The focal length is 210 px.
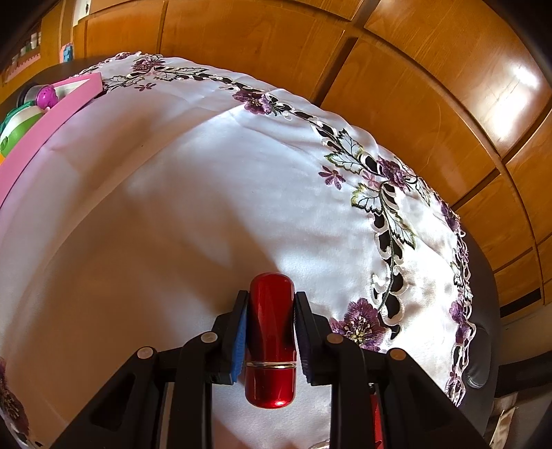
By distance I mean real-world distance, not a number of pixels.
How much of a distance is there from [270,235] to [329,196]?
0.075 meters

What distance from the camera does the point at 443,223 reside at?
253 millimetres

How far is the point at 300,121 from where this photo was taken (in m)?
0.232

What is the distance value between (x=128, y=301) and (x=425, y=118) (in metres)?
0.462

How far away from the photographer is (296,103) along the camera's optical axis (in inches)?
10.13

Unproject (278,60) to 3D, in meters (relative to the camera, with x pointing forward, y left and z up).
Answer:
(0.273, -0.013, 0.319)

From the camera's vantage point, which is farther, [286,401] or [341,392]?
[286,401]

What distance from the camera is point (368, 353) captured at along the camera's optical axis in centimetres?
7.2

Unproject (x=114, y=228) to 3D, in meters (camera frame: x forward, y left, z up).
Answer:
(0.110, 0.102, 0.008)

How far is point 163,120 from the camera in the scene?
16.4 centimetres

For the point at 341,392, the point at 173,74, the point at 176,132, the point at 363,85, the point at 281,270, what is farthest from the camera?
the point at 363,85

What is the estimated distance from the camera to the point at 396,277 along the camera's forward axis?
168 mm

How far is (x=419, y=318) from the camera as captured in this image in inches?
6.09

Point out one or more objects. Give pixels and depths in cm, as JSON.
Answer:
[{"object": "red lipstick tube", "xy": [271, 338], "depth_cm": 9.4}, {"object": "white embroidered tablecloth", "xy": [214, 193], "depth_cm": 14.7}]

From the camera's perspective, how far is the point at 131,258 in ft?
0.353

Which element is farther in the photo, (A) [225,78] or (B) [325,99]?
(B) [325,99]

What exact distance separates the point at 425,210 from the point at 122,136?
1.227 feet

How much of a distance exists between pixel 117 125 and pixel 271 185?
0.167m
